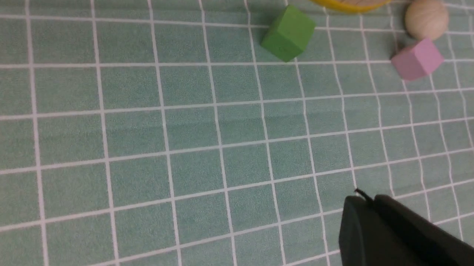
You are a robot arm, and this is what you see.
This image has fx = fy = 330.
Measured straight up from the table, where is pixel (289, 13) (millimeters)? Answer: 33 millimeters
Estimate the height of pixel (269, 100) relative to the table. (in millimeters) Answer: 0 millimeters
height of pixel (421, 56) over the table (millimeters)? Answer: 36 millimeters
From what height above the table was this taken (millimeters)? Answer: 291 millimeters
